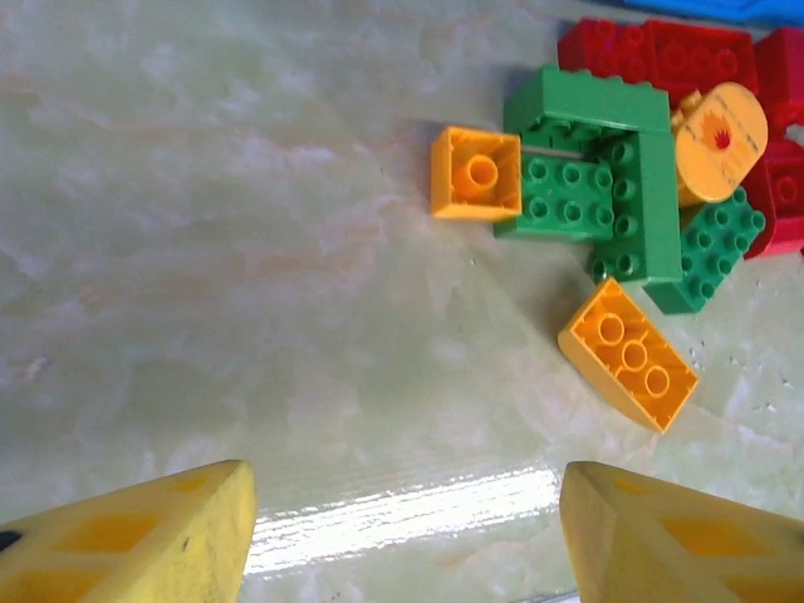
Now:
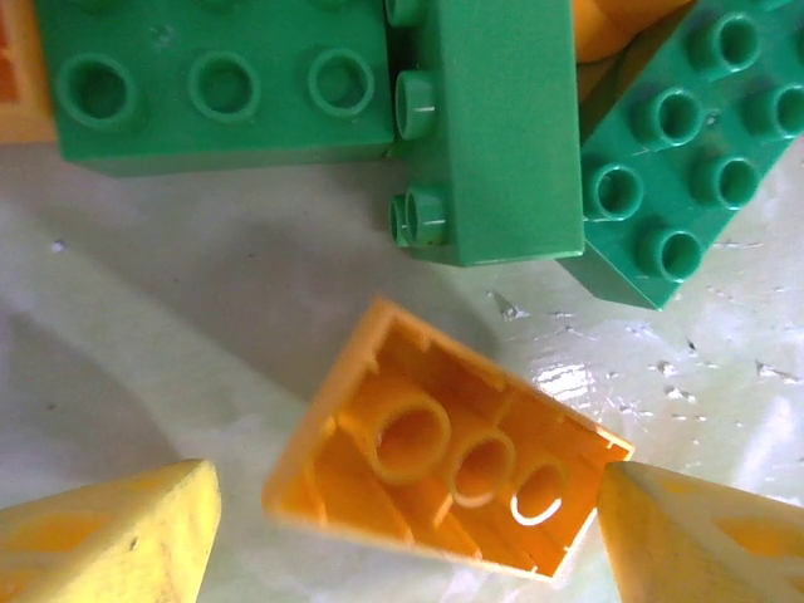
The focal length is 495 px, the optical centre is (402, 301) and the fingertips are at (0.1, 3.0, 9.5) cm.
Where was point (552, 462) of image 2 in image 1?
[662, 369]
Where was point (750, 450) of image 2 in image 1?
[729, 400]
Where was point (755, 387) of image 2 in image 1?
[730, 368]
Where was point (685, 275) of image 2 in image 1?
[709, 298]
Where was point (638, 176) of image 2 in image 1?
[692, 258]
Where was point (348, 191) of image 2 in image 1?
[576, 256]
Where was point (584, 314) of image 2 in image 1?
[659, 321]
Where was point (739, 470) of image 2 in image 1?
[725, 410]
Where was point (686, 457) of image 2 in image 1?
[702, 399]
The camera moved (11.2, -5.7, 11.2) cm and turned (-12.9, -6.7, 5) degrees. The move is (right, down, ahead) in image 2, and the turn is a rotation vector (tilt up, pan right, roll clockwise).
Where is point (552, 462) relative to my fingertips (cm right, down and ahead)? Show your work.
In image 1: (662, 369)
Lens distortion: small
With the camera's turn undone = (662, 369) rotated by (12.9, 6.7, -5) degrees = (741, 231)
Parallax in y = 231 - 462 = -231 px
Pixels from centre = 231 - 301 = -70 px
Depth = (focal length * move down - pixels from centre * move ahead) / parallax = (495 * (-5.7) - (-70) * 11.2) / (-231) = (-2821.5 - (-784)) / (-231) = -2037.5 / (-231) = 8.8 cm
Right of the camera = (x - centre x) * depth / focal length = (552 - 402) * 8.8 / 495 = 2.7 cm
Down from the camera = (y - centre y) * depth / focal length = (462 - 301) * 8.8 / 495 = 2.9 cm
Offset = (right, down, depth) - fingertips = (2.7, 2.9, 8.8) - (0.1, 3.0, 9.5) = (2.6, -0.1, -0.7) cm
Between the fingers? maybe
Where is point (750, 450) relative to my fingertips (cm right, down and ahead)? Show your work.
In image 1: (729, 400)
Lens distortion: small
With the camera's turn undone = (729, 400) rotated by (12.9, 6.7, -5) degrees = (817, 257)
Parallax in y = 257 - 450 = -193 px
Pixels from centre = 257 - 301 = -44 px
Depth = (focal length * move down - pixels from centre * move ahead) / parallax = (495 * (-5.7) - (-44) * 11.2) / (-193) = (-2821.5 - (-492.8)) / (-193) = -2328.7 / (-193) = 12.1 cm
Right of the camera = (x - centre x) * depth / focal length = (750 - 402) * 12.1 / 495 = 8.5 cm
Down from the camera = (y - centre y) * depth / focal length = (450 - 301) * 12.1 / 495 = 3.6 cm
Offset = (right, down, depth) - fingertips = (8.5, 3.6, 12.1) - (0.1, 3.0, 9.5) = (8.4, 0.6, 2.6) cm
Between the fingers? no
